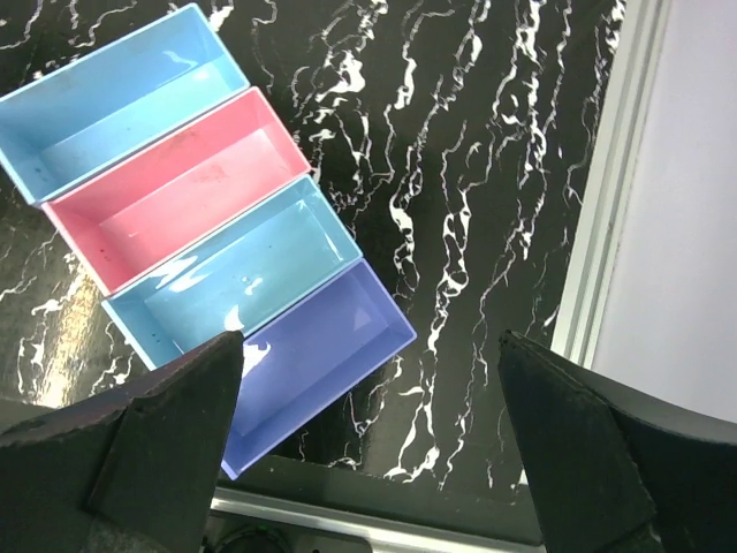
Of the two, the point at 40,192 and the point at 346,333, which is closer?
the point at 40,192

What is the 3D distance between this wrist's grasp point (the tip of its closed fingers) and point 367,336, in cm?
26.0

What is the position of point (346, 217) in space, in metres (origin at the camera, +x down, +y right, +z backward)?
(-0.058, -0.025, -0.411)

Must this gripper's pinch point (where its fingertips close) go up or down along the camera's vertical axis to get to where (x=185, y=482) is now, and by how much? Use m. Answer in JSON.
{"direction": "down", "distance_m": 0.027}

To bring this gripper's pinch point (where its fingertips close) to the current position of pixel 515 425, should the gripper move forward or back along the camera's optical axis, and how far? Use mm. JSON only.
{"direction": "back", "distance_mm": 18}

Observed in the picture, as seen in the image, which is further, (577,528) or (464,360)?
(464,360)

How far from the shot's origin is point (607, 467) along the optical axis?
0.080 metres

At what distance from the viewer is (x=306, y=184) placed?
352 millimetres

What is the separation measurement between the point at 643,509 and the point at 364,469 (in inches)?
14.34

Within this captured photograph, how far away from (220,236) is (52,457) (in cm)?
28.8

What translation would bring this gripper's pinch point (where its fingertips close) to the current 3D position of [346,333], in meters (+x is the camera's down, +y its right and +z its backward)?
(0.027, -0.022, -0.254)

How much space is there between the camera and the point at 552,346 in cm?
44.7

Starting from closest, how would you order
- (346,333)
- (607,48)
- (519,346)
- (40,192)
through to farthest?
(519,346) < (40,192) < (346,333) < (607,48)

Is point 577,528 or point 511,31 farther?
point 511,31

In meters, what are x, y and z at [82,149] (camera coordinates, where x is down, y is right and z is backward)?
(-0.108, -0.239, -0.366)

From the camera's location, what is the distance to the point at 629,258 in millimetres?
494

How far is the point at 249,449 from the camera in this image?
342mm

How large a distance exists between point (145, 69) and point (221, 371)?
0.326 m

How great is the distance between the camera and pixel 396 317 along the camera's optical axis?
0.358 meters

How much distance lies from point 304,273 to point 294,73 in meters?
0.183

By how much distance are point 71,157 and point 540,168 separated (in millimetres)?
423

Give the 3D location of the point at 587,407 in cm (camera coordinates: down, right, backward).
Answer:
(2.4, 4.2, -8.7)

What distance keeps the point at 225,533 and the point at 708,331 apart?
44.1 cm

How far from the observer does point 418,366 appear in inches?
16.46

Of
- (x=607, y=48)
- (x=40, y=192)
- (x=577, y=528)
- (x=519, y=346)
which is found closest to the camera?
(x=577, y=528)

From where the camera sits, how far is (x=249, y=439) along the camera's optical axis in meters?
0.365

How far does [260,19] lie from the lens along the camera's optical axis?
15.87 inches
